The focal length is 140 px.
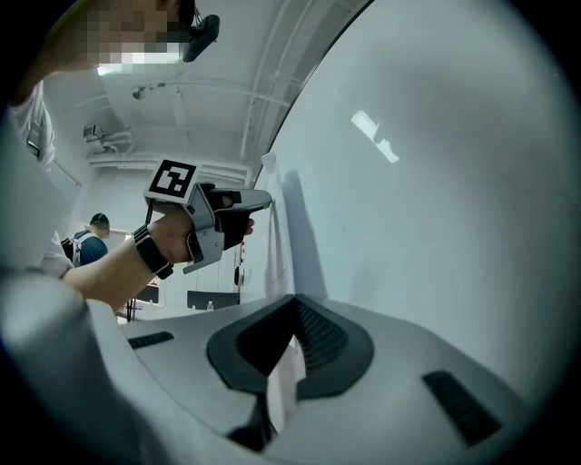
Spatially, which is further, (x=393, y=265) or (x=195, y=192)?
(x=195, y=192)

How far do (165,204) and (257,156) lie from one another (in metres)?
2.468

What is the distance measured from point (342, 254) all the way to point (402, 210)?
5.8cm

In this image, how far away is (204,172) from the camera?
1.820m

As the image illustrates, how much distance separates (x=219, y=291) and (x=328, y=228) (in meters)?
1.944

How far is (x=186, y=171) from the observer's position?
0.157 metres

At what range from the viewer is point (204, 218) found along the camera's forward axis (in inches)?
6.78

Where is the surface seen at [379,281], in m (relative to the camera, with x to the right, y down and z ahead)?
(0.056, 0.034, 0.077)

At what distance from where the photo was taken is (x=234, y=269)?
173.5cm

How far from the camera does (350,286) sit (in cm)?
9.8

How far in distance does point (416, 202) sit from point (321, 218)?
0.289 ft

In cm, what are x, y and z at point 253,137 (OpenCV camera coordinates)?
(-61.1, -143.6, 187.0)

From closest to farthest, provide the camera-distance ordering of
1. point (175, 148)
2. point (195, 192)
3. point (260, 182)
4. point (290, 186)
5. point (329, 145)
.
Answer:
point (329, 145)
point (195, 192)
point (290, 186)
point (260, 182)
point (175, 148)

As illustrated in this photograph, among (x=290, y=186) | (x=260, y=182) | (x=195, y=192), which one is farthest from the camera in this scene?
(x=260, y=182)

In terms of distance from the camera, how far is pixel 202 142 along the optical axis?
1925 mm

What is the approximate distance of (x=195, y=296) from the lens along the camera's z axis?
1.368 metres

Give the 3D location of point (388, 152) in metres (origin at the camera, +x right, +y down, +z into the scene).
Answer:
(0.066, -0.053, 0.076)

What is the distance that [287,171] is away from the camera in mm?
243

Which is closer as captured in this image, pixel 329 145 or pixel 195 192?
pixel 329 145

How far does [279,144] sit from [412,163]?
12.79 inches

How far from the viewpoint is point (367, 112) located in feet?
0.290

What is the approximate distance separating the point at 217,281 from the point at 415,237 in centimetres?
200.0

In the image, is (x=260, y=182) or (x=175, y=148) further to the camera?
(x=175, y=148)
